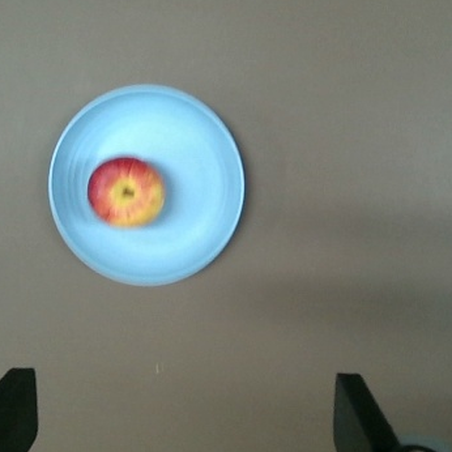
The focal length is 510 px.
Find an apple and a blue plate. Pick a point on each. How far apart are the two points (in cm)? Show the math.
Apple: at (126, 191), depth ~ 47.5 cm
Blue plate: at (160, 126), depth ~ 52.1 cm
Difference in the image plane ~ 7.4 cm
Depth difference = 52.1 - 47.5 = 4.6 cm
Total distance = sqrt(difference in the image plane**2 + depth difference**2) = sqrt(7.4**2 + 4.6**2) = 8.7 cm
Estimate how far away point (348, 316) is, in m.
0.545
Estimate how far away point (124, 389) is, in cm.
55.8
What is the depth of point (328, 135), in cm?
52.9
